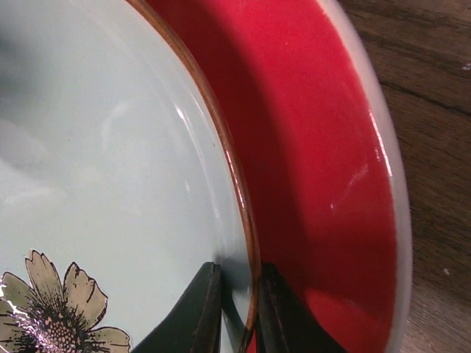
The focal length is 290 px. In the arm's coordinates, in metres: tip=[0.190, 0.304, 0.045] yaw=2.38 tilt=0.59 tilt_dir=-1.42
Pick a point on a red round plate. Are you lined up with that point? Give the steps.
Red round plate: pixel (274, 58)
Spot straight below the gripper: (238, 280)
Gap right in the image ≈ 0.009 m
Gap up in the image ≈ 0.071 m
Image right, in the arm's axes = (cos(yaw), sin(yaw)) = (cos(2.38), sin(2.38)) = (-0.724, 0.690)
Image up, in the arm's axes = (-sin(yaw), cos(yaw)) = (-0.690, -0.724)
Move = gap right * image right + gap up * image up = 0.009 * (-0.724, 0.690) + 0.071 * (-0.690, -0.724) = (-0.056, -0.045) m
New position = tip + move = (0.190, 0.304) + (-0.056, -0.045) = (0.134, 0.259) m
Distance to move = sqrt((-0.056)^2 + (-0.045)^2) = 0.072 m
Lined up (within 0.02 m)? 0.072 >= 0.02, so no
